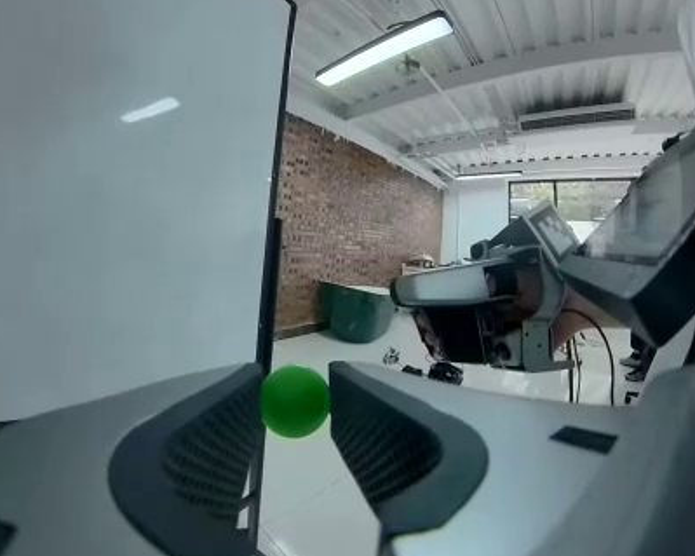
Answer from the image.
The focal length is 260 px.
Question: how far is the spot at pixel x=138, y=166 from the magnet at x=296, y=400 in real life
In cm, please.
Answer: 41 cm

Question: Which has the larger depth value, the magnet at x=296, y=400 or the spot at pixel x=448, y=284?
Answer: the spot at pixel x=448, y=284

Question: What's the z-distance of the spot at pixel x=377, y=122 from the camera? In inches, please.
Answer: 143 in

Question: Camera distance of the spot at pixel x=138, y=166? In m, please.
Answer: 0.30 m

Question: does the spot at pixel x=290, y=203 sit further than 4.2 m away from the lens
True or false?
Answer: false

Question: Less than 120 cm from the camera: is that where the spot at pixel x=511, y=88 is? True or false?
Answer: false

